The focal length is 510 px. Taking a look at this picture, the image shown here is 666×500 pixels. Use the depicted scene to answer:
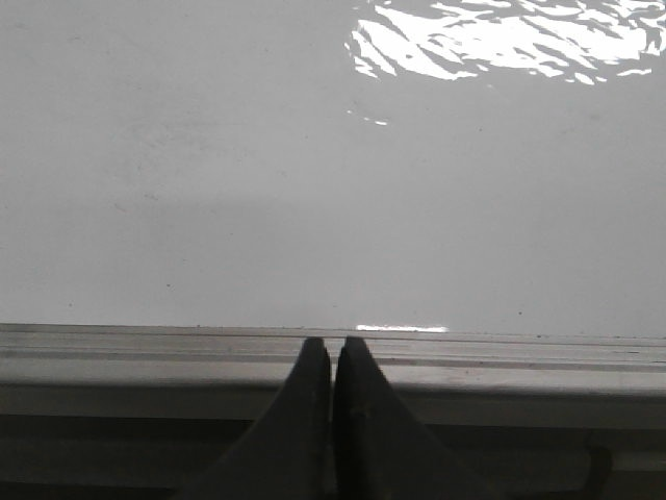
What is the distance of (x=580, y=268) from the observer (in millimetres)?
183

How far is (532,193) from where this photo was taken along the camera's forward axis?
0.611 ft

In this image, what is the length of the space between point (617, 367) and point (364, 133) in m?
0.119

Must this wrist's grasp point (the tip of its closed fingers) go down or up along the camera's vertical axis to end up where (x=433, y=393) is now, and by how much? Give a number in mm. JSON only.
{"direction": "down", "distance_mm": 23}

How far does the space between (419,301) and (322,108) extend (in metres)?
0.079

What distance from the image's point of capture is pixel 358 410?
0.083 metres

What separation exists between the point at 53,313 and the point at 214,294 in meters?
0.056

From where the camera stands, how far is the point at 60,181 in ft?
0.609

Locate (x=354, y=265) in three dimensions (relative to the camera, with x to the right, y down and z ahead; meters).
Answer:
(0.007, 0.013, 0.184)

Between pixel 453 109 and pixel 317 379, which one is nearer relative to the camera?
pixel 317 379

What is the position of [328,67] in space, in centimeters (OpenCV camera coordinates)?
(-0.2, -6.1, 19.2)

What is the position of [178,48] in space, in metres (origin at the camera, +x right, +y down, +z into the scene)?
(-0.058, -0.067, 0.192)

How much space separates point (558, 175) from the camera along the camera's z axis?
0.613ft

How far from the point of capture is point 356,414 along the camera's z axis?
82 millimetres

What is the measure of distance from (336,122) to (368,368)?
4.50 inches

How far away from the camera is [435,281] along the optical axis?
18.3cm

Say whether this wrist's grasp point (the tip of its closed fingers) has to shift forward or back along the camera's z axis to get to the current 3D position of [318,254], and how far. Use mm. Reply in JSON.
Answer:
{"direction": "forward", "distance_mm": 68}

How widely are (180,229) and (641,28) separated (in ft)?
0.622

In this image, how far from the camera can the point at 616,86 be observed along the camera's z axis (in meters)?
0.194

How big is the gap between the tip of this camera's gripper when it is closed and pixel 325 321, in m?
0.066

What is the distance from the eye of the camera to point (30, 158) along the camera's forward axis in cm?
18.7

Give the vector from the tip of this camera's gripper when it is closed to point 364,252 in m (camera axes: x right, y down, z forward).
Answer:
(0.012, -0.025, 0.068)

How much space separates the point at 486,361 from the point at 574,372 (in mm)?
30

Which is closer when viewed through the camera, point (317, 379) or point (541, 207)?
point (317, 379)

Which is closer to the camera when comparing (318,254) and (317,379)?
(317,379)
